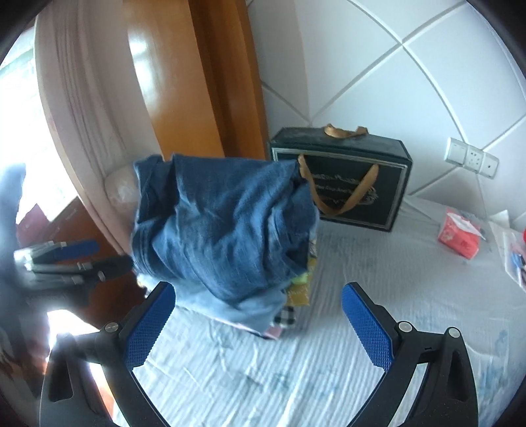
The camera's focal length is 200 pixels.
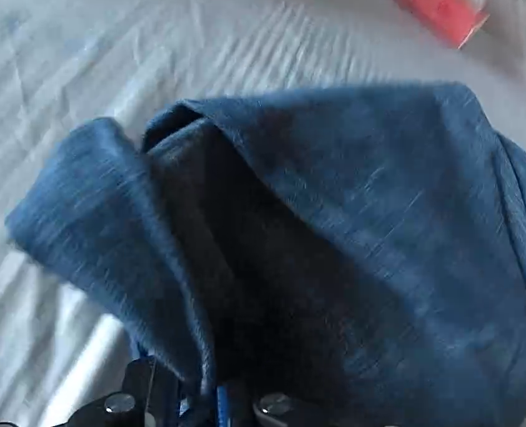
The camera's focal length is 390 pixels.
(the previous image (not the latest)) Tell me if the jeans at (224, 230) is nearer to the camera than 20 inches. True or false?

True

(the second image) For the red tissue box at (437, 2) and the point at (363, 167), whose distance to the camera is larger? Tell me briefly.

The red tissue box at (437, 2), by depth.

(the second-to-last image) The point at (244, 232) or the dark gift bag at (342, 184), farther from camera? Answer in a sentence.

The dark gift bag at (342, 184) lies farther out.

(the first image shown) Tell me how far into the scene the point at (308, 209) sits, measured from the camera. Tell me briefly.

About 8.2 inches from the camera.

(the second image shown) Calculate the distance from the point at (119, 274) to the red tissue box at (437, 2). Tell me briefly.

Around 19.4 inches.

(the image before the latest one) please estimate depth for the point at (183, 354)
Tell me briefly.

Estimated at 11.0 inches.

